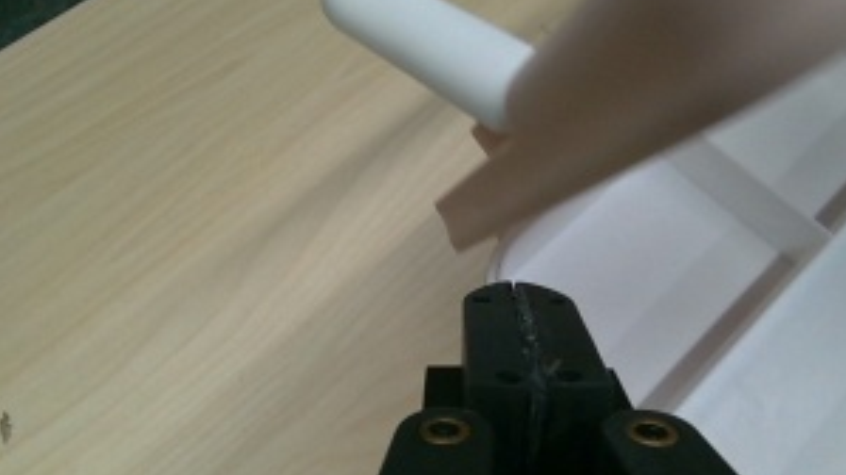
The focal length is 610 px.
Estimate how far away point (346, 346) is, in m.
0.327
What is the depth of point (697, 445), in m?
0.072
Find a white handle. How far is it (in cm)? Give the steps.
Position in the image: (428, 32)
Opposite edges: (399, 70), (440, 2)
Size in the image = sqrt((440 - 399)**2 + (70 - 2)**2) = 79 px
True size ~ 1.8 cm
Depth = focal length * true size / size in the image = 610 * 1.8 / 79 = 13.9 cm
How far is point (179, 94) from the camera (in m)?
0.383
